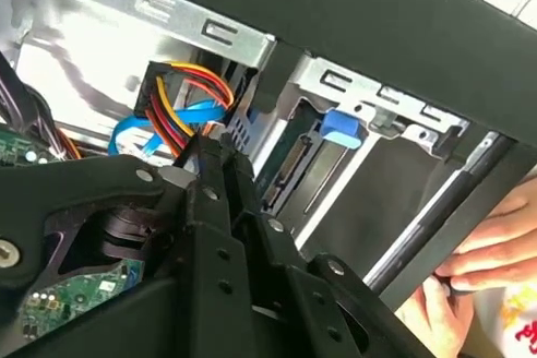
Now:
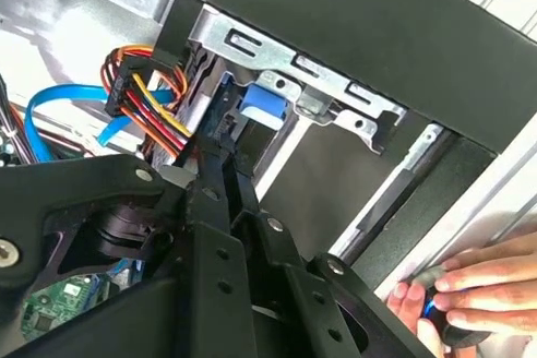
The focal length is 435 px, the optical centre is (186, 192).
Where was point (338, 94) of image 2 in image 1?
[414, 115]
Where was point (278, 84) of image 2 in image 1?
[356, 109]
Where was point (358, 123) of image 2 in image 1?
[422, 135]
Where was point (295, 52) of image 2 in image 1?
[380, 85]
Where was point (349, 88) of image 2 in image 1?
[424, 110]
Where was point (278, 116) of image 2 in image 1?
[352, 135]
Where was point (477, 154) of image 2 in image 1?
[528, 155]
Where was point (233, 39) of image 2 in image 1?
[327, 79]
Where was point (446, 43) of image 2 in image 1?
[513, 66]
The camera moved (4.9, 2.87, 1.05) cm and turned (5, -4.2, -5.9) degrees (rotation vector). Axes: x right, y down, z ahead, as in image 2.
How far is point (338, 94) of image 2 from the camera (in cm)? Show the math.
Same point in image 1: (414, 115)
Lens distortion: small
With the camera's turn undone = (414, 115) rotated by (-5, 4.2, 5.9) degrees = (459, 177)
Parallax in x = 459 - 338 = 121 px
Pixels from centre = 459 - 186 = 273 px
Depth = (focal length * move right - pixels from centre * move ahead) / parallax = (435 * 4.9 - 273 * 1.05) / 121 = (2131.5 - 286.65) / 121 = 1844.85 / 121 = 15.2 cm
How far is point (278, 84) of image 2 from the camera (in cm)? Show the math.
Same point in image 1: (356, 109)
Lens distortion: small
With the camera's turn undone = (356, 109) rotated by (-5, 4.2, 5.9) degrees = (398, 166)
Parallax in x = 398 - 278 = 120 px
Pixels from centre = 398 - 186 = 212 px
Depth = (focal length * move right - pixels from centre * move ahead) / parallax = (435 * 4.9 - 212 * 1.05) / 120 = (2131.5 - 222.6) / 120 = 1908.9 / 120 = 15.9 cm
